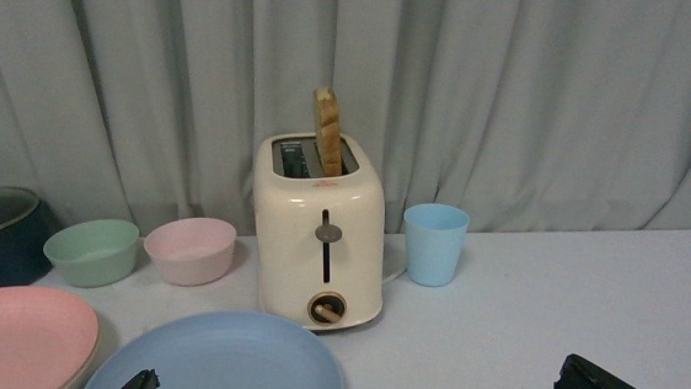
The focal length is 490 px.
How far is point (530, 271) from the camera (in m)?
0.629
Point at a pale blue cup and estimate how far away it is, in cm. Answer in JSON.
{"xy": [440, 257], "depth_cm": 57.5}
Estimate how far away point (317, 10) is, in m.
0.556
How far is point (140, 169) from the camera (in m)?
0.663
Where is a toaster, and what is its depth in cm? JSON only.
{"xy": [320, 225], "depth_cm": 45.4}
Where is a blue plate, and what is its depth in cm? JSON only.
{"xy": [252, 385], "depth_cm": 45.7}
